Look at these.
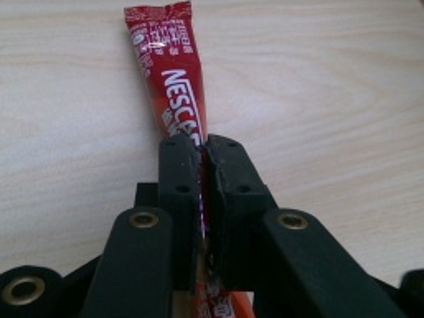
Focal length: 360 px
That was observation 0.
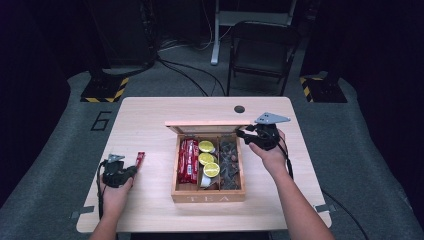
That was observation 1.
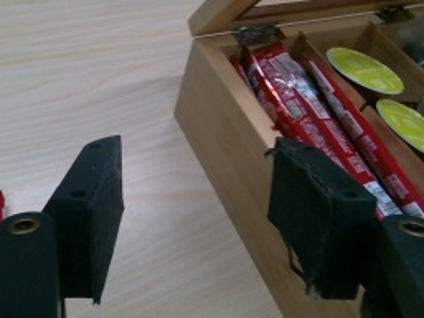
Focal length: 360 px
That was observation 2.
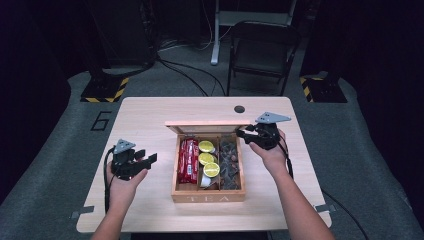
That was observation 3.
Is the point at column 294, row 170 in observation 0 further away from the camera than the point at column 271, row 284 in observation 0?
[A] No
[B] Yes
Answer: B
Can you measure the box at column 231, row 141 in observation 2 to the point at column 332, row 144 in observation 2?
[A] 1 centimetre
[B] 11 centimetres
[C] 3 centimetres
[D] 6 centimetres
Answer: D
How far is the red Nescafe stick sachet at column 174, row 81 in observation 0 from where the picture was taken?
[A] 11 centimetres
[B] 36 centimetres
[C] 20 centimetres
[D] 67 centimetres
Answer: A
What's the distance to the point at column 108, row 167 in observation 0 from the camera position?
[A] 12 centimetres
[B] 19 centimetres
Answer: A
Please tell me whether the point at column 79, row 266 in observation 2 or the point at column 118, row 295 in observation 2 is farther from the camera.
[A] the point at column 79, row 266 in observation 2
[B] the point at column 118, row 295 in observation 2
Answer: B
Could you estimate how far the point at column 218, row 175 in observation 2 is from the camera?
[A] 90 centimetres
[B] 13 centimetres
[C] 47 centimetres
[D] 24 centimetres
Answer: D
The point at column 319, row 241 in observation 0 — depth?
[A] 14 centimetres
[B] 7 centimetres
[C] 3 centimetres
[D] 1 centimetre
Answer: B
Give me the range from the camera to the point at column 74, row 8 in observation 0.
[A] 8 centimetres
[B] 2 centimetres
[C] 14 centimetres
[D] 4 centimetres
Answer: C
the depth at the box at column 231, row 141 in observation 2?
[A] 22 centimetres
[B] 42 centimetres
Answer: A
